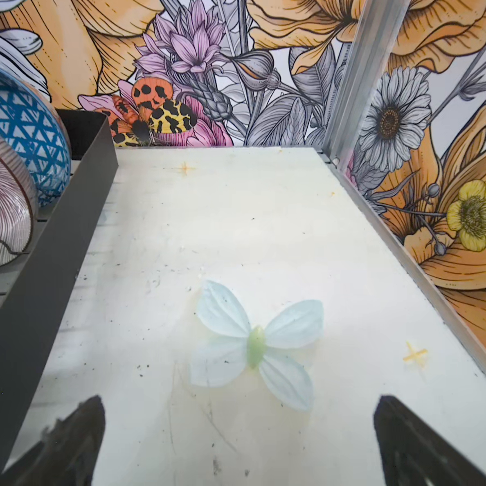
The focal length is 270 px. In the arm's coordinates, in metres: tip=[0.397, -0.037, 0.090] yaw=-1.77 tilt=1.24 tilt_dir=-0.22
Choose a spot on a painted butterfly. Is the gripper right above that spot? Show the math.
Painted butterfly: at (255, 348)
Spot straight below the gripper: (226, 463)
Error right in the image: about 0.019 m
Error up in the image: about 0.065 m
Image right, in the arm's axes = (cos(yaw), sin(yaw)) = (cos(-1.77), sin(-1.77)) = (-0.198, -0.980)
Image up, in the arm's axes = (-sin(yaw), cos(yaw)) = (0.980, -0.198)
Move = error right * image right + error up * image up = 0.019 * (-0.198, -0.980) + 0.065 * (0.980, -0.198) = (0.060, -0.031) m
Goal = tip + move = (0.397, -0.037) + (0.060, -0.031) = (0.457, -0.068) m
Length of the move = sqrt(0.060^2 + (-0.031)^2) = 0.068 m
Lined up (within 0.02 m)? 0.068 >= 0.02, so no
